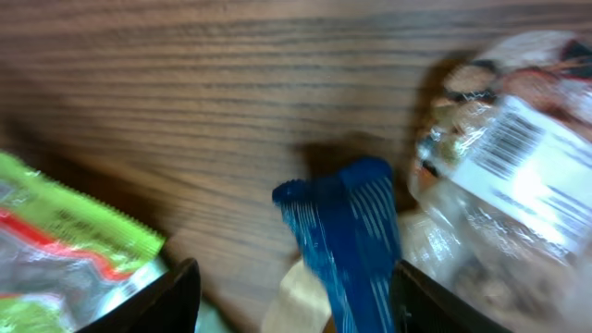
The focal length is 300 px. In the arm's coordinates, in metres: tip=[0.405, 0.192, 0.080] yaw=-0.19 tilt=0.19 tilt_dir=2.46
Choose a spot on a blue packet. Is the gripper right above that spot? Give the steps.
Blue packet: pixel (338, 206)
Spot straight below the gripper: (310, 207)
Error right in the image ≈ 0.012 m
Error up in the image ≈ 0.000 m
Image right, in the arm's axes = (cos(yaw), sin(yaw)) = (cos(-0.19), sin(-0.19)) = (0.982, -0.189)
Image up, in the arm's axes = (-sin(yaw), cos(yaw)) = (0.189, 0.982)
Move = error right × image right + error up × image up = 0.012 × (0.982, -0.189) + 0.000 × (0.189, 0.982) = (0.012, -0.002) m
Target = tip + move = (0.405, 0.192) + (0.012, -0.002) = (0.417, 0.190) m
Length of the move = √(0.012² + (-0.002)²) = 0.012 m
Lined up (within 0.02 m)? 0.012 < 0.02, so yes
